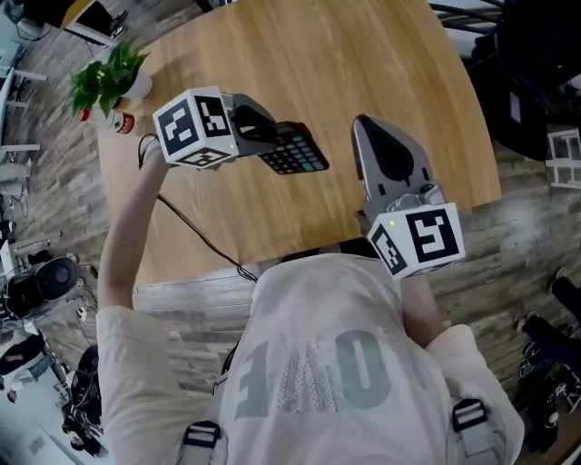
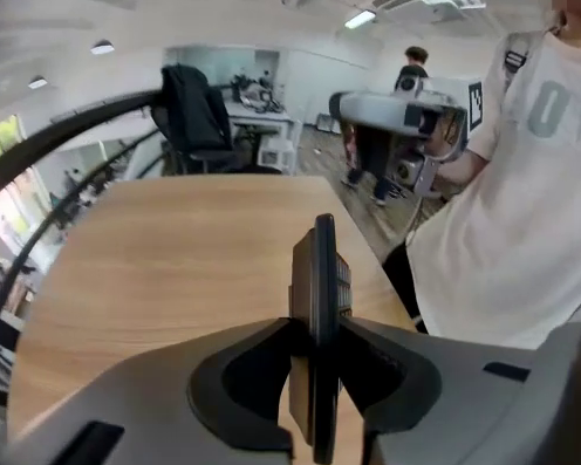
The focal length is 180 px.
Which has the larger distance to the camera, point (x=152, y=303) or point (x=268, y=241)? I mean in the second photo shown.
Point (x=268, y=241)
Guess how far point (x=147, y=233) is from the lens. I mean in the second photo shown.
37.1 centimeters
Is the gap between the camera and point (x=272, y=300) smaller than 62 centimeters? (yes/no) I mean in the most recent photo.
Yes
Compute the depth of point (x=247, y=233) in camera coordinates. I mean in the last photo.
41.4 centimeters
